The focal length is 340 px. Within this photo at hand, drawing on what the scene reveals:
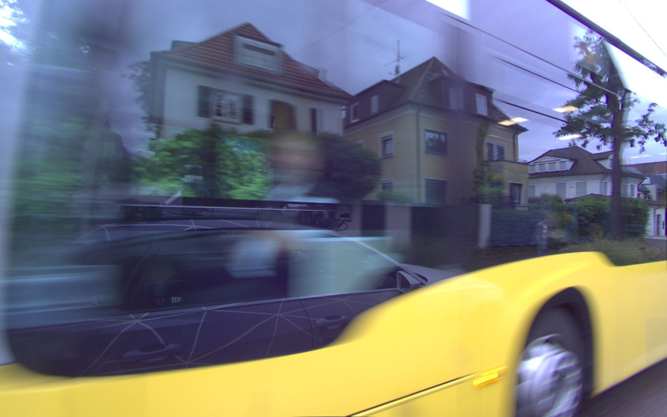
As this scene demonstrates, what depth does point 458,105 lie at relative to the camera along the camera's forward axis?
1.62m

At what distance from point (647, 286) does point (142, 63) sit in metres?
3.79

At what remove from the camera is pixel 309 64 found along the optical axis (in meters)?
1.27

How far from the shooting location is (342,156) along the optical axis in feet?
5.01

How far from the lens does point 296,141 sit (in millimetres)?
1639

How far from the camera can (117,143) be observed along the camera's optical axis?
2.96 meters

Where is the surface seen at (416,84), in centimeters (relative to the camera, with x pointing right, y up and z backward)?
(37, 56, -159)

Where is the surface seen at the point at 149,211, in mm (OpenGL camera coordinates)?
(-625, -2, -1147)

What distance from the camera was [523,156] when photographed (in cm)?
561

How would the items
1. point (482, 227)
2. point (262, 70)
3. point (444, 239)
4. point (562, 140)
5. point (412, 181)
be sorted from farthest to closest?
point (562, 140) > point (482, 227) > point (412, 181) > point (444, 239) > point (262, 70)

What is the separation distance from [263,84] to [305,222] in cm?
52

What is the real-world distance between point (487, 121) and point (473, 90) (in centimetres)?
330

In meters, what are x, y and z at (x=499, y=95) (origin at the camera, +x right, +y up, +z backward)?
(0.81, 0.55, -1.70)

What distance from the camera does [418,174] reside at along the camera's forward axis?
1.62m

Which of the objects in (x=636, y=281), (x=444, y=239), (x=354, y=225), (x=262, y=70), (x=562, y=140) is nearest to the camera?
(x=262, y=70)

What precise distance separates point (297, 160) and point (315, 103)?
0.32m

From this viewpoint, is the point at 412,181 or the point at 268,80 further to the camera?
the point at 412,181

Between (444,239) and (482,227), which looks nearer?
(444,239)

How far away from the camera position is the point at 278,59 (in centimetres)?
114

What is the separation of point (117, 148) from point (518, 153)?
17.9 feet

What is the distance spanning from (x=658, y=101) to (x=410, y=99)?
9.59 ft

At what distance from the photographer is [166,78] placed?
1.10m

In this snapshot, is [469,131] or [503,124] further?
[503,124]
